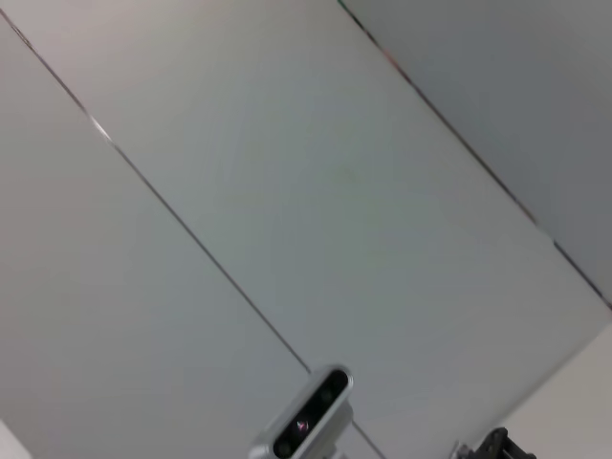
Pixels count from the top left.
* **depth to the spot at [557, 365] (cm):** 85.7
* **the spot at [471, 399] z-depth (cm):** 85.1
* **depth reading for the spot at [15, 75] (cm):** 87.1
